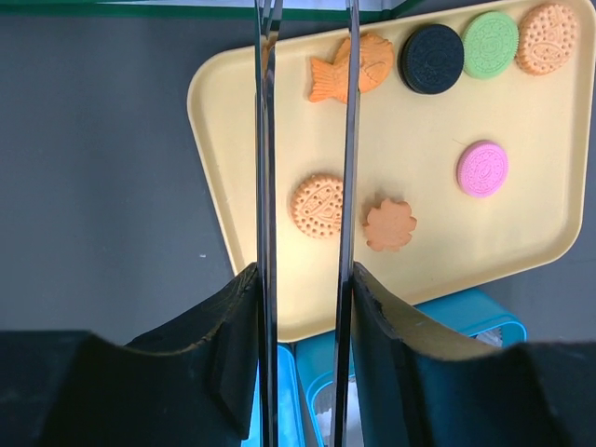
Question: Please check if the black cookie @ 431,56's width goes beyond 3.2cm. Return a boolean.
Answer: true

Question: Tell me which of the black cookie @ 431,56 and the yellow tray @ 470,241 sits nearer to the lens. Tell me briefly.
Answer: The black cookie, it seems.

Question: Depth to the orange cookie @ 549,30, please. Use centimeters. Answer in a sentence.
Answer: I'd estimate 26.1cm.

